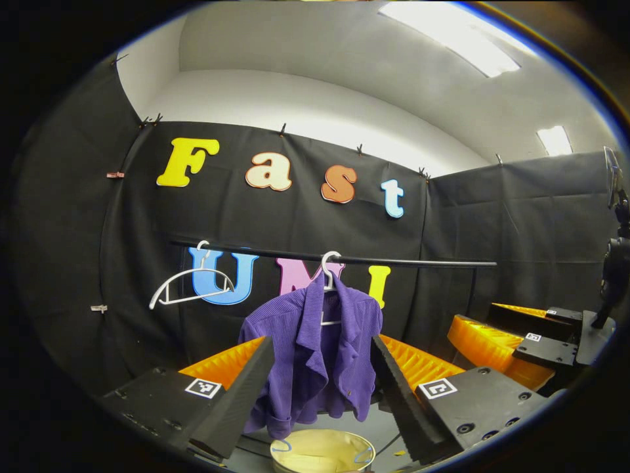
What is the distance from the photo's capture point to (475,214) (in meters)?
0.862

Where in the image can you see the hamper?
(323, 452)

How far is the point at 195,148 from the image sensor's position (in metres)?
0.854

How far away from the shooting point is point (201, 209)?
843mm

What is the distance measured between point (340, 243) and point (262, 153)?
2.156ft

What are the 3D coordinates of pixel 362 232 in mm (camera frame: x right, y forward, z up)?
(249, 1078, 22)

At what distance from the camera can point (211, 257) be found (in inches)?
33.08

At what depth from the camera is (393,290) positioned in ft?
3.653

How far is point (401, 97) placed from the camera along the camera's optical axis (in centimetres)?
161.0

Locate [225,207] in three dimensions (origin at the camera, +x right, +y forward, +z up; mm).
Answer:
(-406, 882, 151)

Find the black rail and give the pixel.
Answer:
(415, 263)

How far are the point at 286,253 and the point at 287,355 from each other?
26.7 cm

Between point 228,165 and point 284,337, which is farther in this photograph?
point 228,165

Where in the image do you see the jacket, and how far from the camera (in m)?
(314, 355), 0.366 m

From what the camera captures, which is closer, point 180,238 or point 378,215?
point 180,238

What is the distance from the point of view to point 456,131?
1.732m

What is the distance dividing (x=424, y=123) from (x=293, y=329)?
92.74 inches

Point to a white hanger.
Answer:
[330,285]

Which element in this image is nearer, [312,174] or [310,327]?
[310,327]

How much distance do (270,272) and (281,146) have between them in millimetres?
733

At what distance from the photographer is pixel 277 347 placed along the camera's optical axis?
384 millimetres
